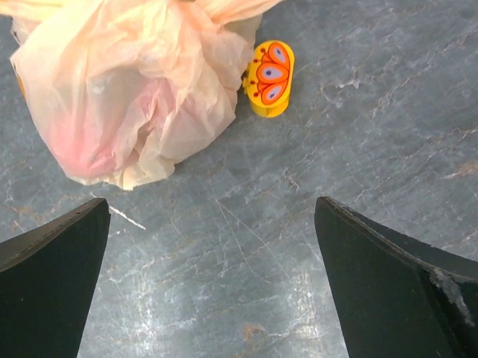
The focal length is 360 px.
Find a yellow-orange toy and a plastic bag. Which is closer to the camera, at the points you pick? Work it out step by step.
Yellow-orange toy: pixel (271, 67), depth ~ 31.6 cm
Plastic bag: pixel (135, 34), depth ~ 21.7 cm
Depths: 21.7 < 31.6
Closer to the camera: plastic bag
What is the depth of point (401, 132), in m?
0.32
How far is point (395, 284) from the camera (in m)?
0.09
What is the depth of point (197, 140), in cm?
29.2
